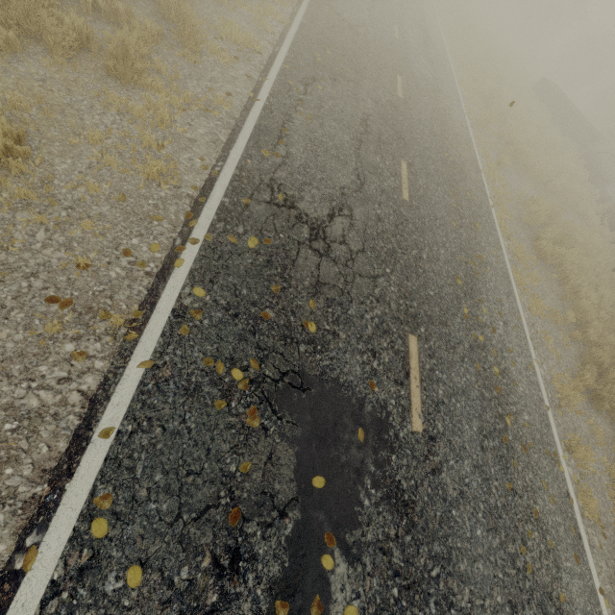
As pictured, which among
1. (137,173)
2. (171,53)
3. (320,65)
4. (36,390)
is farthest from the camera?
(320,65)

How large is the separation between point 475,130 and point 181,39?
11.6 metres

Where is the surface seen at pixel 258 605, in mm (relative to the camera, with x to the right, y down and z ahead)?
(-427, 2625, 2705)

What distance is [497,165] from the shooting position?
12.0m

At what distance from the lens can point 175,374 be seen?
3277 millimetres

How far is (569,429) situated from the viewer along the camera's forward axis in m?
6.48

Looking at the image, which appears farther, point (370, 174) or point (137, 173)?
point (370, 174)

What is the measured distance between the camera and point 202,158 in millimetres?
4957

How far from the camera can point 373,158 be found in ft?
23.4

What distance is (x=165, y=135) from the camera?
4.92m

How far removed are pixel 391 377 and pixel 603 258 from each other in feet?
44.0

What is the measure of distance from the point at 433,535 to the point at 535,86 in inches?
1153

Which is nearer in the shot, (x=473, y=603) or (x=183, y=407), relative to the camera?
(x=183, y=407)

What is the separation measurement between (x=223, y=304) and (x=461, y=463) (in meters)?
4.01

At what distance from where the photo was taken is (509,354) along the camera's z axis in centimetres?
628

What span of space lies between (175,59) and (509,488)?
30.8 ft

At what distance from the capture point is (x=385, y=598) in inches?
125

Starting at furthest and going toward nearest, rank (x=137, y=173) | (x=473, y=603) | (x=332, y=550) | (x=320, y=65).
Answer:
(x=320, y=65) → (x=137, y=173) → (x=473, y=603) → (x=332, y=550)

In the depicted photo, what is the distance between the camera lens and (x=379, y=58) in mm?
10320

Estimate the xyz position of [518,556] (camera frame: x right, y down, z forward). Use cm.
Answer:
(286, 338, 417)

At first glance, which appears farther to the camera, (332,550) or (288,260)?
(288,260)

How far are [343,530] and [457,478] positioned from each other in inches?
77.1

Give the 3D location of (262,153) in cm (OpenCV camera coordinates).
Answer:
(-80, -278, 554)
